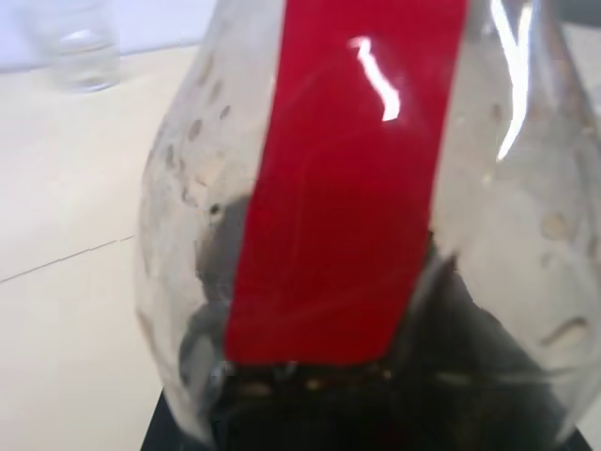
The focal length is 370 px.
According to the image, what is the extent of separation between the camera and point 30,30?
437mm

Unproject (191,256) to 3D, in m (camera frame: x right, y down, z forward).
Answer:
(-0.042, 0.011, 0.145)

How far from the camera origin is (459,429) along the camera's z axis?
7.2cm

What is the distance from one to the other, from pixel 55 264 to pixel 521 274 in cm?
26.2

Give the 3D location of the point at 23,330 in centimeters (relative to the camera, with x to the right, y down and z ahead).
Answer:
(-15.1, 5.6, 20.1)

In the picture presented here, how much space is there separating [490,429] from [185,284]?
4.15 inches

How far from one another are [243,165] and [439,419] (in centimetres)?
12.3

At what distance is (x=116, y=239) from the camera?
253 millimetres

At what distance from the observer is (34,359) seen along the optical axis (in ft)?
0.618

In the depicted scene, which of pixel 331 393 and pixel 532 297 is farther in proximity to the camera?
pixel 532 297

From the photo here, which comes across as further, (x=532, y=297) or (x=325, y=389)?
(x=532, y=297)

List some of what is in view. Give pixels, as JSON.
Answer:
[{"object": "red strip", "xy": [348, 178]}]

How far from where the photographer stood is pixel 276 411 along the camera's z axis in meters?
0.056

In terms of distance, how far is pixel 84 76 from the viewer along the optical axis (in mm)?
453

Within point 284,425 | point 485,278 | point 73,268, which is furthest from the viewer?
point 73,268

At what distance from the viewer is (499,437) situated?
0.259 feet

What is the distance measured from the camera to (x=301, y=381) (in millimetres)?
61
